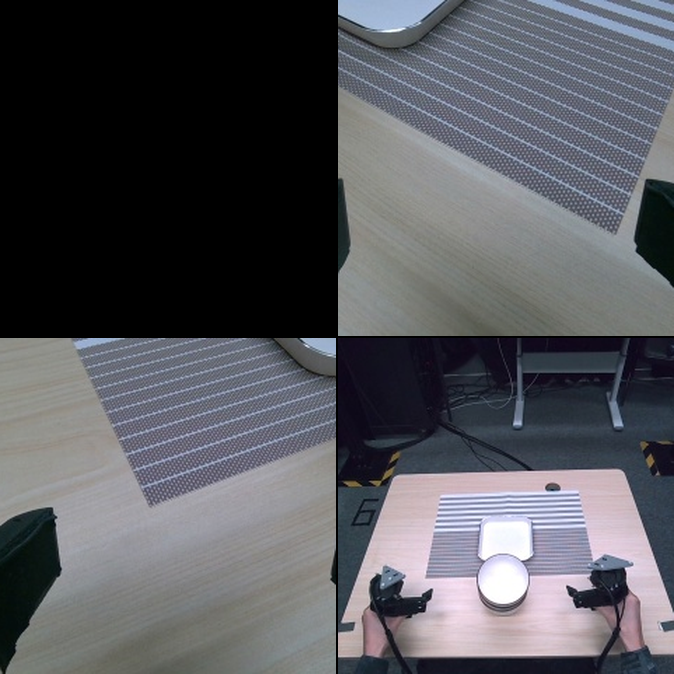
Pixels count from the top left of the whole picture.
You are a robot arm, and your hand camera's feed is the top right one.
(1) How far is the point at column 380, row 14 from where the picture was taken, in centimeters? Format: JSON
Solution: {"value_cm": 22.2}
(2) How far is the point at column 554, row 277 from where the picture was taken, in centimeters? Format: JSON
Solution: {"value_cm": 14.3}
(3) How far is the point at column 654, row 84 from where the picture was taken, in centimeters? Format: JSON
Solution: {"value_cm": 21.4}
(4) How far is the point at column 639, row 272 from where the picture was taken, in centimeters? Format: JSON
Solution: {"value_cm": 15.0}
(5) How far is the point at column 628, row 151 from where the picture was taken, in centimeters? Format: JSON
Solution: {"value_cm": 18.3}
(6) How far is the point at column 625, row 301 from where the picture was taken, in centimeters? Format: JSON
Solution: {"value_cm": 14.2}
